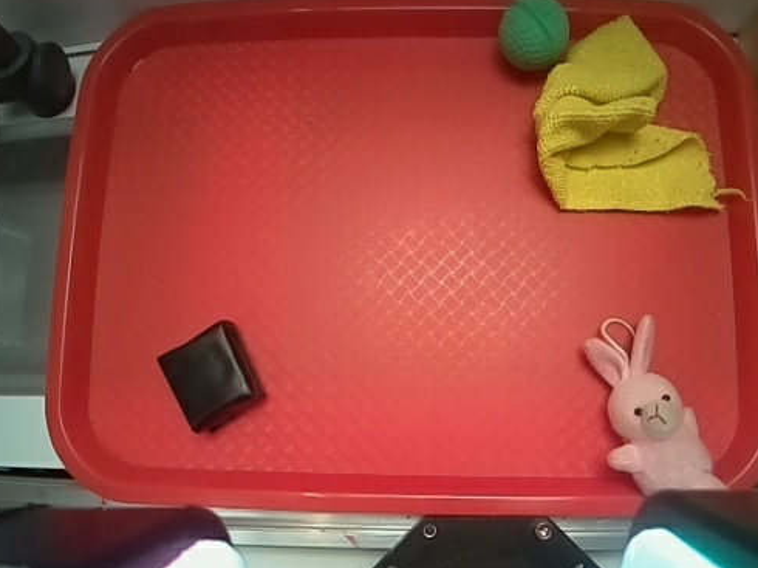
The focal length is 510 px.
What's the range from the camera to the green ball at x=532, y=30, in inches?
11 inches
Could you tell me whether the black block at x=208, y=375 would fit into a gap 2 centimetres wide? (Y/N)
N
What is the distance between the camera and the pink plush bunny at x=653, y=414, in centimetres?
27 centimetres
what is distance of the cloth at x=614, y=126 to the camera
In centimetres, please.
28 centimetres
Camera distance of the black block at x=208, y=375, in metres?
0.28 metres
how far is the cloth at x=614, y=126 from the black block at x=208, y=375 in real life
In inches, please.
10 inches
